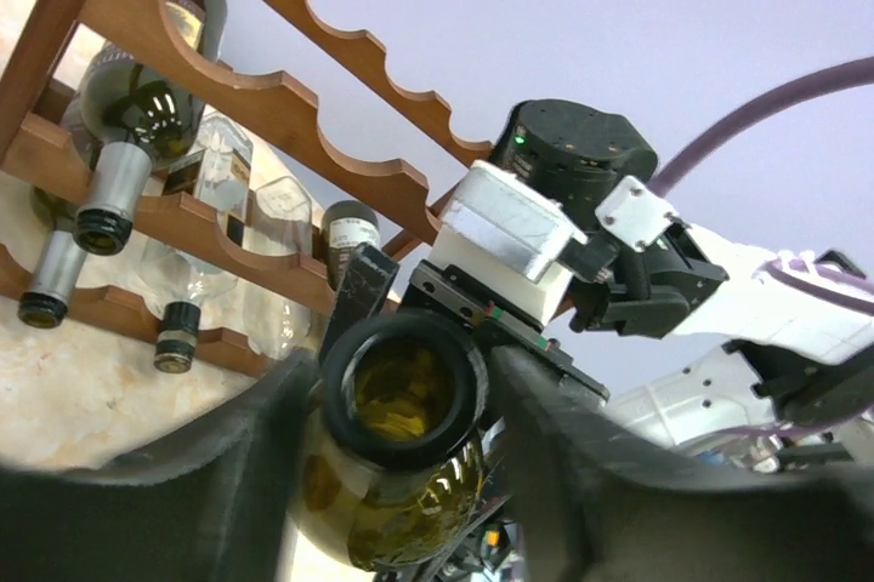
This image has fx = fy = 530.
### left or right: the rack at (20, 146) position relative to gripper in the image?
left

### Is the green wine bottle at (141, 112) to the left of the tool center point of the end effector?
yep

